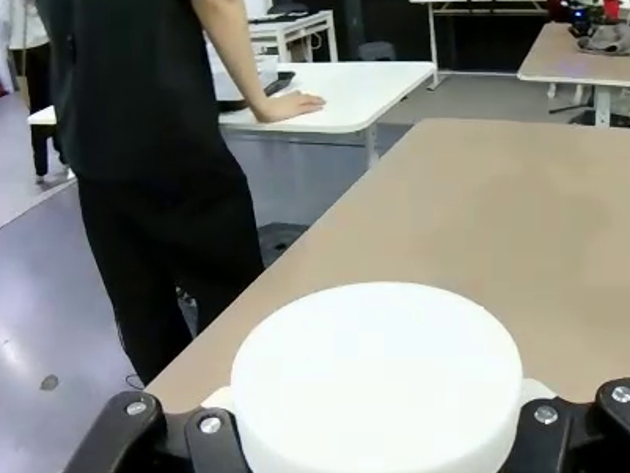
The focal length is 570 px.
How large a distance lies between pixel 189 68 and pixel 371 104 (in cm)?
46.2

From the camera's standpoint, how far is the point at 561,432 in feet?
0.305

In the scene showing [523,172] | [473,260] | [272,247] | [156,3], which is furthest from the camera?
[272,247]

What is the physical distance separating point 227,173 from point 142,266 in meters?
0.277

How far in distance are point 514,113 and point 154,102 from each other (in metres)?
3.402

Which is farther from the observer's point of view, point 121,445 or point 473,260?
point 473,260

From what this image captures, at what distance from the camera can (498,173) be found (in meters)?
0.830

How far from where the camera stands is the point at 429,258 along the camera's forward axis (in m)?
0.643

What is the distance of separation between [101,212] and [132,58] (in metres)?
0.337

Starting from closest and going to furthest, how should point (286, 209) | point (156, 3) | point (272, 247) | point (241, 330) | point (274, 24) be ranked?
point (241, 330)
point (156, 3)
point (272, 247)
point (286, 209)
point (274, 24)

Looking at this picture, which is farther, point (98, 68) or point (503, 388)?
point (98, 68)

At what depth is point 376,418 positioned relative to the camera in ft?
0.274

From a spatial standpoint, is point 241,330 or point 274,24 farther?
point 274,24

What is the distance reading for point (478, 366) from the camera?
3.54 inches

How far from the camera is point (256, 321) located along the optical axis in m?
0.584

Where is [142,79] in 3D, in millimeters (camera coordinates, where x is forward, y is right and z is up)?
(958, -313, 273)

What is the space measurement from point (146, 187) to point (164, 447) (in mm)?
1006

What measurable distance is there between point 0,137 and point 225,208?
5420mm

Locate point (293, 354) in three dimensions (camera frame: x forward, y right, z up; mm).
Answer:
(101, -4, -21)

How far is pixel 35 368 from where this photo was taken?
79.07 inches

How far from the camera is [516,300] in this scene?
0.550m

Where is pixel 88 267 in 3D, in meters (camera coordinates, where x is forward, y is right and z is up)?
(2.678, -1.125, -0.168)

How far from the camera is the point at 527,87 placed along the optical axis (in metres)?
4.468
